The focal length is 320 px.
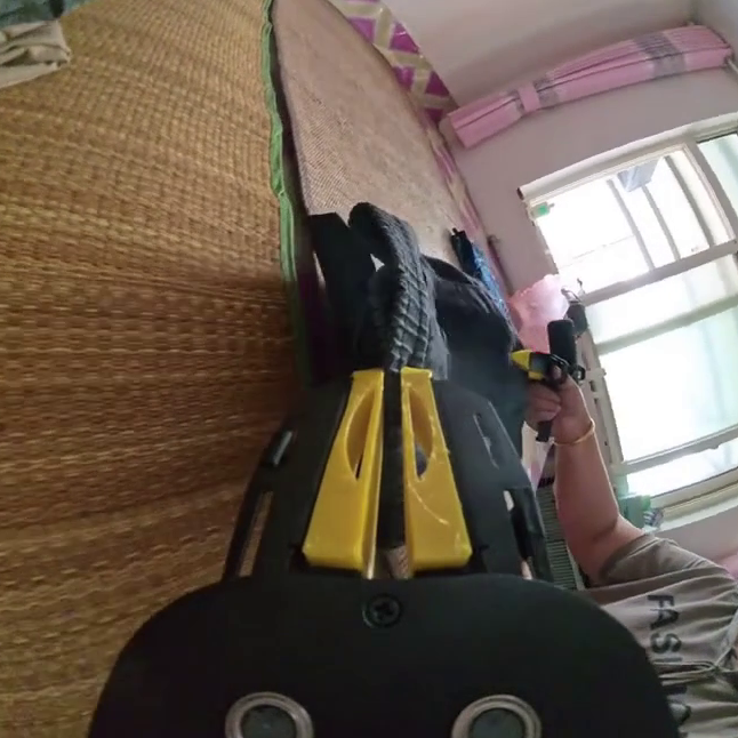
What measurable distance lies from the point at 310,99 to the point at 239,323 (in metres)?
0.52

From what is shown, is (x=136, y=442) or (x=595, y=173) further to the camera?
(x=595, y=173)

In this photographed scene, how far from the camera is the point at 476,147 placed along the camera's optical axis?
2.01 m

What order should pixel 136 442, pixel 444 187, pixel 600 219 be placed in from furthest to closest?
pixel 600 219 → pixel 444 187 → pixel 136 442

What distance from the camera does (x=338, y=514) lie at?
7.1cm

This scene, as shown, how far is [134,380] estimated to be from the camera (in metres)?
0.17

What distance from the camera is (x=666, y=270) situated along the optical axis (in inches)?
61.54

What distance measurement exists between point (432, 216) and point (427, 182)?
10.40 inches

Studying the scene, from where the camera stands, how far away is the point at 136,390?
0.17 meters

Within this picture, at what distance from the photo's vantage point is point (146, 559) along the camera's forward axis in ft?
0.46

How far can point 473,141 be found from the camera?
1980mm

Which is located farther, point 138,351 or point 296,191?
point 296,191

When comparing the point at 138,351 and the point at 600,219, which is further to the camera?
the point at 600,219

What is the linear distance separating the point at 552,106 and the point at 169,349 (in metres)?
2.74

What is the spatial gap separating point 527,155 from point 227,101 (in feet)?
7.63

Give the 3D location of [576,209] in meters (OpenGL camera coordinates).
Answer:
(1.480, 1.159, -1.862)

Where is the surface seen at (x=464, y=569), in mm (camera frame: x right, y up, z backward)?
(20, -43, -59)

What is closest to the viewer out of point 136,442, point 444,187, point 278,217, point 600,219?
point 136,442

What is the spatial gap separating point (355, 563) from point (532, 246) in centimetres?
235.5

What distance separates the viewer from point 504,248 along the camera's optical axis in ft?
6.67

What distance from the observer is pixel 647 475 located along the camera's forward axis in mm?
1717

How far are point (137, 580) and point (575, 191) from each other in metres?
2.71

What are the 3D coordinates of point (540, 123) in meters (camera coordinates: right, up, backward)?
(1.194, 1.757, -1.695)
